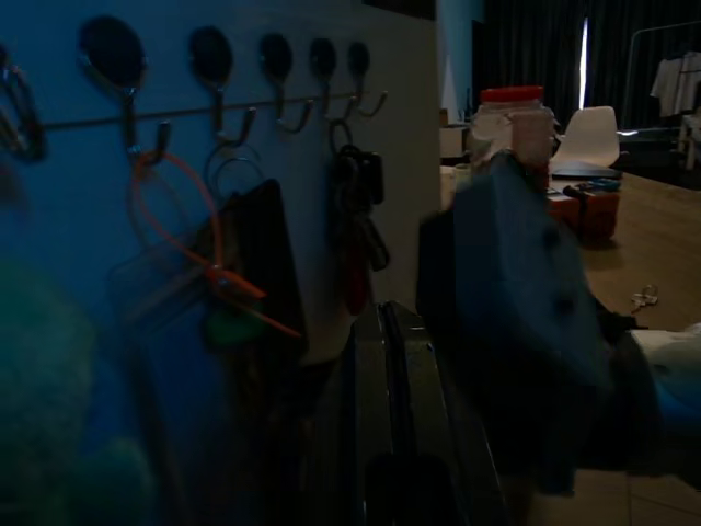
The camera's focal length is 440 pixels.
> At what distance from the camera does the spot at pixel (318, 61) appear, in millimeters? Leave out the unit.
208
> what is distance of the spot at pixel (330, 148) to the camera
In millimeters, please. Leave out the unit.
231
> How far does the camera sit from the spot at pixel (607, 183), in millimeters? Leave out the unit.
706
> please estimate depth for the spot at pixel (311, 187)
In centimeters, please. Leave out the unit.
21.7
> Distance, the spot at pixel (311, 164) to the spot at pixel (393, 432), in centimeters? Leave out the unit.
16.5
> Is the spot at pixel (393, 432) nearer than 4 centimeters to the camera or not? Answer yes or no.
No.
